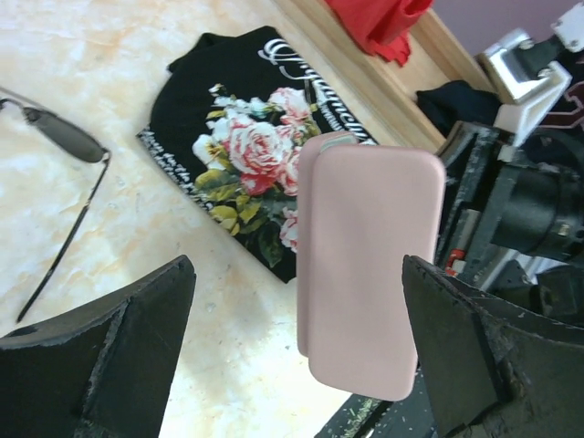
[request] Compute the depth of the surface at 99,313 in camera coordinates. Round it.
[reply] 9 cm
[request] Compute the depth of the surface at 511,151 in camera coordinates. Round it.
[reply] 20 cm
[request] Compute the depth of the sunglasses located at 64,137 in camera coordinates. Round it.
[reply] 29 cm
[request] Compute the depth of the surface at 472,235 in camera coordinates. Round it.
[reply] 23 cm
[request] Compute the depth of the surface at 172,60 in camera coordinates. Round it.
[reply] 40 cm
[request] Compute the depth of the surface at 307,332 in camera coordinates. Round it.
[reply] 23 cm
